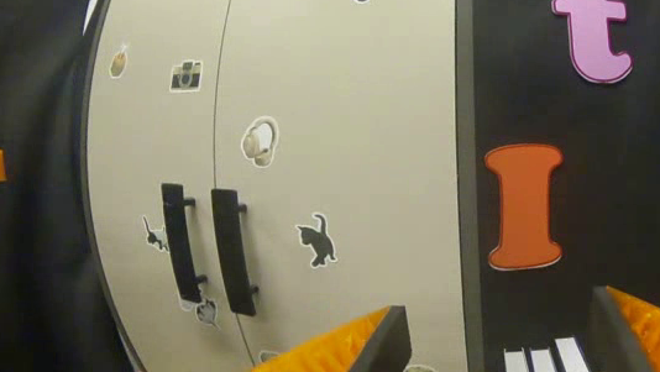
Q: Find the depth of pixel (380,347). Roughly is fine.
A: 5 in
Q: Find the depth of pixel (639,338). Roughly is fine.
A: 3 in
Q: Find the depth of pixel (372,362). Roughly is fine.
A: 5 in
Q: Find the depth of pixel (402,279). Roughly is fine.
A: 15 in
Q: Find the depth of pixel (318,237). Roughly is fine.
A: 16 in
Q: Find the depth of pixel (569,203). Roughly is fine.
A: 27 in
